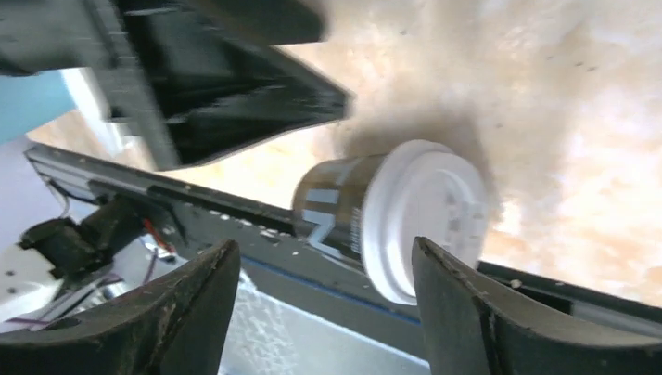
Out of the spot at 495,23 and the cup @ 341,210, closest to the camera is the spot at 495,23.
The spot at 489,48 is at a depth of 195 millimetres.
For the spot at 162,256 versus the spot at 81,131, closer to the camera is the spot at 81,131.
